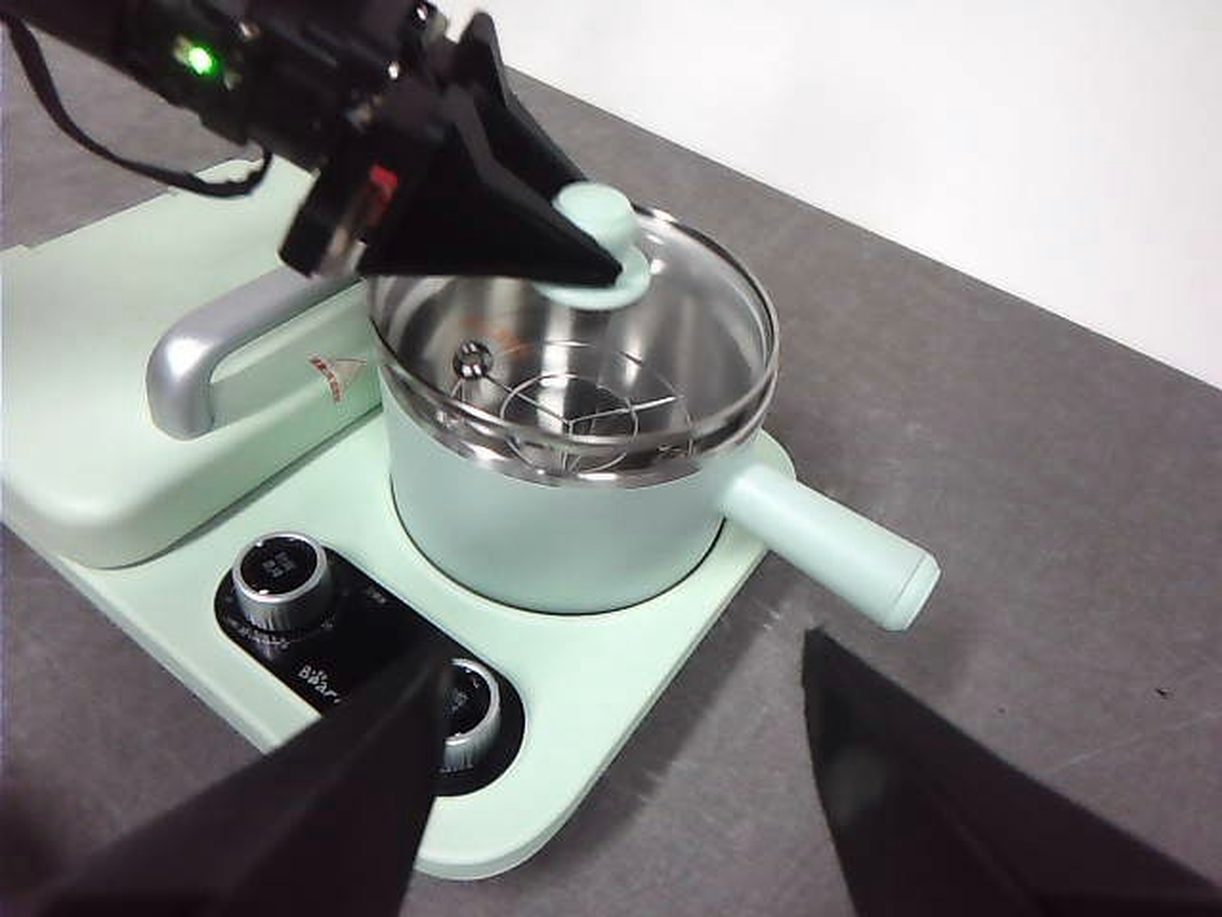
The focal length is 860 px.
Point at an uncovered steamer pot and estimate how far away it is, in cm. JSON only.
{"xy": [506, 467], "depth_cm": 28.8}
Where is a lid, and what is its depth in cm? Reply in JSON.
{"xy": [537, 381], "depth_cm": 38.8}
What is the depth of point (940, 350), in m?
0.603
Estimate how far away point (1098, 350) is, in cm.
62.7
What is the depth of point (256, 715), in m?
0.303
